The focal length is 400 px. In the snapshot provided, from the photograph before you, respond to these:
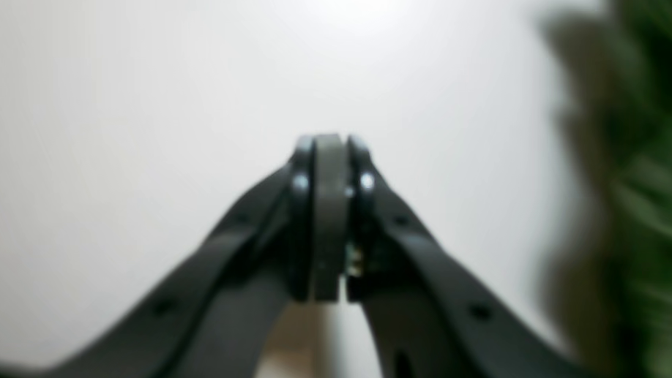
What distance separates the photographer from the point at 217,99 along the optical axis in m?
0.14

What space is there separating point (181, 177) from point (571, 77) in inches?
5.54

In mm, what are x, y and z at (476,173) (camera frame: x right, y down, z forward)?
(49, -5, 140)

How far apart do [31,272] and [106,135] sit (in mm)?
58

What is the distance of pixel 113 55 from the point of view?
0.450 feet

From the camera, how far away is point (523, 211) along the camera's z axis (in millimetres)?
141

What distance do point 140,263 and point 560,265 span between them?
0.15 m

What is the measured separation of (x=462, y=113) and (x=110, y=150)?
0.410ft

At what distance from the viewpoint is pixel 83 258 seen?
140 millimetres

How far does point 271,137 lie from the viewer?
13.9 cm

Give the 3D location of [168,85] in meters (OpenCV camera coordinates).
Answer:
(-0.059, -0.036, 0.138)

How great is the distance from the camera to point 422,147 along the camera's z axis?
0.14m

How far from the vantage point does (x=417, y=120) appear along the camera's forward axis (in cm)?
14.0

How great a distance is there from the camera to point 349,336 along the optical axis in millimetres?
143

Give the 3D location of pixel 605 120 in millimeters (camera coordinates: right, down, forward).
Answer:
(94, -24, 141)

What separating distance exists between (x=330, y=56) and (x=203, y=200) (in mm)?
68

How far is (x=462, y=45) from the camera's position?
0.14 m

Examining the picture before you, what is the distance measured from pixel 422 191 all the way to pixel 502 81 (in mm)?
47
